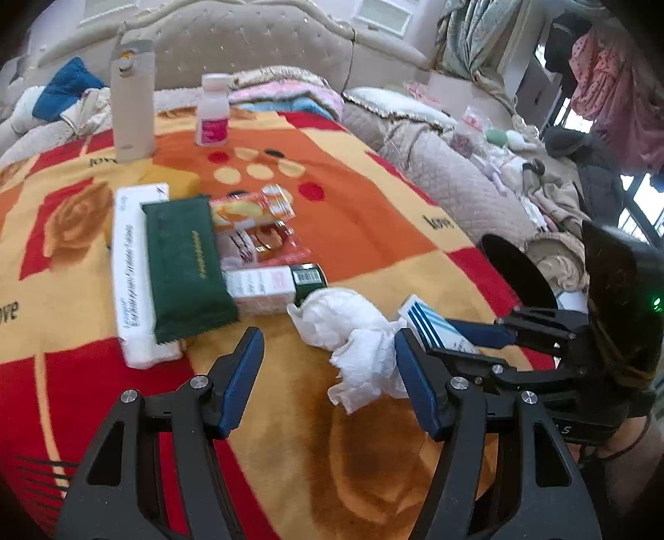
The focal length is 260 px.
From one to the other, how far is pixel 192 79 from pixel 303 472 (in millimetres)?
1610

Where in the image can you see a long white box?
[128, 266]

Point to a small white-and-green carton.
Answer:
(269,286)

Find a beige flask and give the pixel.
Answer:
[133, 95]

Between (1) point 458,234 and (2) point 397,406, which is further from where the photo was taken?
(1) point 458,234

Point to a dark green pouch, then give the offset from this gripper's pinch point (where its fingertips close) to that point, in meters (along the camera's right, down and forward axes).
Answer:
(186,261), offset (-0.081, -0.040, 0.001)

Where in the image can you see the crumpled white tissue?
[352, 336]

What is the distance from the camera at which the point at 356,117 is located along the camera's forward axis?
1059 millimetres

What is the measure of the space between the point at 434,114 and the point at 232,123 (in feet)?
4.712

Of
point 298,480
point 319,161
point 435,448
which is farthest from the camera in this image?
point 319,161

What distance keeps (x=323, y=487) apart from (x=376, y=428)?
1.91 inches

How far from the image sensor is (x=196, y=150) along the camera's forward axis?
28.9cm

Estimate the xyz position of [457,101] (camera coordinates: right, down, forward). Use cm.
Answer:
(93.5, -122.3, 136.6)

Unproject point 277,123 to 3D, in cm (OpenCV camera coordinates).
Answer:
(-9.6, -28.1, 42.0)

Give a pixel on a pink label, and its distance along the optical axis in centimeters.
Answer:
(213,131), 29.3 centimeters

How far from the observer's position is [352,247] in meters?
0.231

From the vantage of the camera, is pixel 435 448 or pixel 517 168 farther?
pixel 517 168

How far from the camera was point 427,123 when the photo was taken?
1273mm

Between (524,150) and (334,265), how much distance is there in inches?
60.29

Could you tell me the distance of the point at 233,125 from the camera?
0.371 meters

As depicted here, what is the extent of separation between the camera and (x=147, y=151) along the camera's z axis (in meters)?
0.253

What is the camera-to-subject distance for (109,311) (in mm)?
129

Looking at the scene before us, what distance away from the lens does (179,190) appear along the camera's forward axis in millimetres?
187
